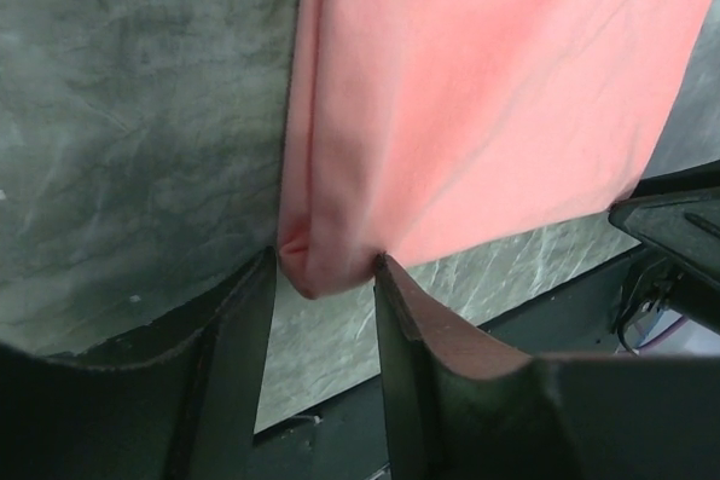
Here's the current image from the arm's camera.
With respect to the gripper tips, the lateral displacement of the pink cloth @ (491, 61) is 55 mm right.
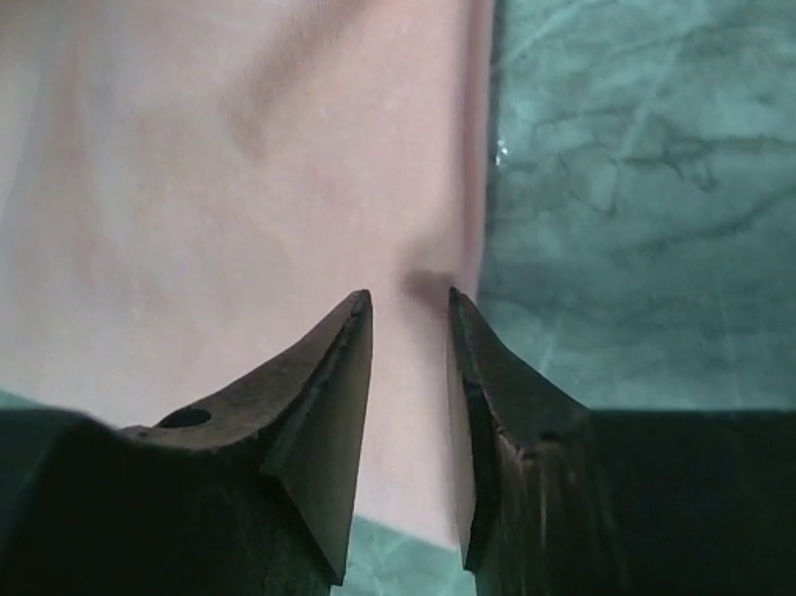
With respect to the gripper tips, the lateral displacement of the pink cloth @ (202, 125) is 58 mm left.
